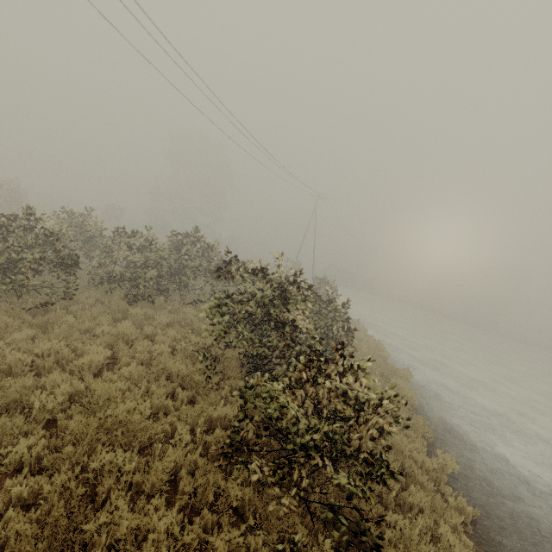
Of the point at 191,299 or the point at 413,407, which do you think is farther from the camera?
the point at 191,299

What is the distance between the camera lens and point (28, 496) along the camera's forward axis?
3.67 m

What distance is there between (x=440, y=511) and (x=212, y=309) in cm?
618

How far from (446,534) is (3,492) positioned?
7099 millimetres

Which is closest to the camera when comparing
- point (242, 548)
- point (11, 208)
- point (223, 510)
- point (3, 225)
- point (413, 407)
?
point (242, 548)

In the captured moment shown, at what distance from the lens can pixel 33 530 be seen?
318 centimetres

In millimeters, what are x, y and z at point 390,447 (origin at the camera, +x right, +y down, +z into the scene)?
(1661, 2489, 4012)

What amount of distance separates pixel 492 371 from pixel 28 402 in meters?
27.4

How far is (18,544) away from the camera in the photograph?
3111 millimetres

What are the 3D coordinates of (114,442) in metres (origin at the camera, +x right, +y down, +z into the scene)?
(-2.71, 2.79, 4.62)

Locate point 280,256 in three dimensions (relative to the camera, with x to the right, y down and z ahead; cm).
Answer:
(13, -53, 752)

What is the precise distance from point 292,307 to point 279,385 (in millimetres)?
2955

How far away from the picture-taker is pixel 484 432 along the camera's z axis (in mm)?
9977

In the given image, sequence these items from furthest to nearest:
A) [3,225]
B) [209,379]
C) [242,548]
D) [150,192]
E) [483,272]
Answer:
[483,272]
[150,192]
[3,225]
[209,379]
[242,548]

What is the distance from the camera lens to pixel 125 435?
4801 mm

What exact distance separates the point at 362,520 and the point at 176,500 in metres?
2.75

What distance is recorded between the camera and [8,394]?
4742 millimetres

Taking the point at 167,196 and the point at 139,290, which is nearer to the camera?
the point at 139,290

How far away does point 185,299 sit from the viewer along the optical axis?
14234 millimetres

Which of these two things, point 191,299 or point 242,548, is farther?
point 191,299
